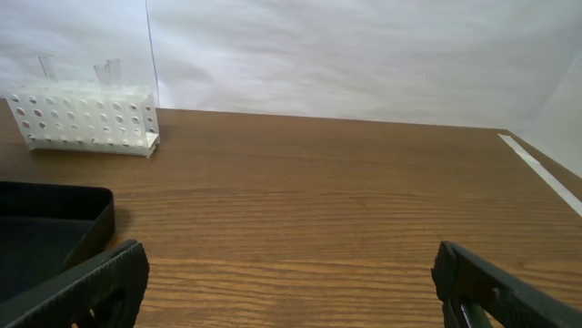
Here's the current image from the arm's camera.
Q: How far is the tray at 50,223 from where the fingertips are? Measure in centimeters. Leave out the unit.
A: 35.3
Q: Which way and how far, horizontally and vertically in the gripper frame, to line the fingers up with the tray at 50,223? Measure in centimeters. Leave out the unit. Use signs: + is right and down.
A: (-27.0, 13.8)
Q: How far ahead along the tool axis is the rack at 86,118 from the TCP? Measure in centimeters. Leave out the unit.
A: 32.2
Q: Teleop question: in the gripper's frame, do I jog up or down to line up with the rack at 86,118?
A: down
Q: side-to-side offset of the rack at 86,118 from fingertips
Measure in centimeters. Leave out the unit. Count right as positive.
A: -29.3
